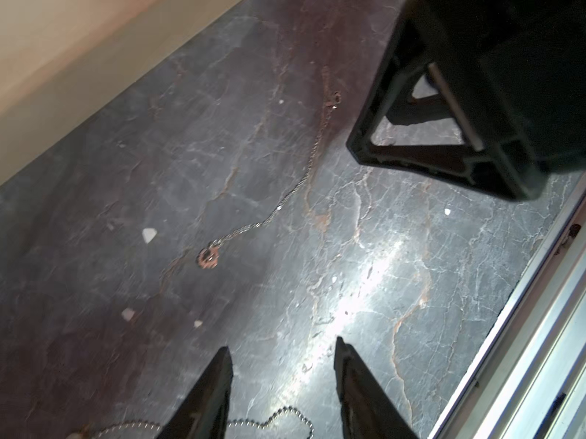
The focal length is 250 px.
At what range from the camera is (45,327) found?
5.79 inches

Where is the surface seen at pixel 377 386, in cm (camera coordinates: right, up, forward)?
(2.4, -4.5, 7.2)

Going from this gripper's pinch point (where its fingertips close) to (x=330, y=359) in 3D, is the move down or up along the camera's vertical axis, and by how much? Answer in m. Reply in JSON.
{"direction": "down", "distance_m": 0.041}

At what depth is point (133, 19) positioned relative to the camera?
13.6cm

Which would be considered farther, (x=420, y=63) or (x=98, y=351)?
(x=98, y=351)

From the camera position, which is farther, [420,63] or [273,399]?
[273,399]

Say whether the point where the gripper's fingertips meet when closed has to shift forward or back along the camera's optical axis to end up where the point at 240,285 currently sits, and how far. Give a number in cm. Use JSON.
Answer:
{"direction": "forward", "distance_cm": 7.1}

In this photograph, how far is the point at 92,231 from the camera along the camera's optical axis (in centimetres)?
15.5

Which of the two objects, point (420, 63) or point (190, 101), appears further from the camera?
point (190, 101)

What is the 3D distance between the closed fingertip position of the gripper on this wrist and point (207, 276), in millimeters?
89

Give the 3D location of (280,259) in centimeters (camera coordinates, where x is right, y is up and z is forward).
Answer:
(-0.9, -2.6, 17.2)

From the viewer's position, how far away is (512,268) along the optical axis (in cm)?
20.0

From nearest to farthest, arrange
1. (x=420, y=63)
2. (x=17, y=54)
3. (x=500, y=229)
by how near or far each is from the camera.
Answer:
(x=420, y=63) → (x=17, y=54) → (x=500, y=229)

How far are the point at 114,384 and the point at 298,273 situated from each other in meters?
0.132

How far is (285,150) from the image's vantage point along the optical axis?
0.179 meters

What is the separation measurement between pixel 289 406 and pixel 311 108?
0.644ft

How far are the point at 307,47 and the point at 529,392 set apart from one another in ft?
0.970

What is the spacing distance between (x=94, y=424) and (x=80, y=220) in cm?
11.8

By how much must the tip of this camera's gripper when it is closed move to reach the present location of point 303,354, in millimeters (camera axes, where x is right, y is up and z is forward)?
(10, -37, 74)

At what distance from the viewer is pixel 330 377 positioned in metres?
0.172

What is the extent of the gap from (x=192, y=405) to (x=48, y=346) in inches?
5.84

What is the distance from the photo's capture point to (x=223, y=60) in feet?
0.579

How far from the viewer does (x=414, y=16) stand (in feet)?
0.217

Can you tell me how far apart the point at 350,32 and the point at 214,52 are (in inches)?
4.18

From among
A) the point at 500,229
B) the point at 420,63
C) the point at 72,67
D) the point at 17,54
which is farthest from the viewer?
the point at 500,229

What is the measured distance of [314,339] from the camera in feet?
0.564

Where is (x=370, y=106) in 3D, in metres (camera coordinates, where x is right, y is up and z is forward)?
(0.033, 0.045, 0.106)
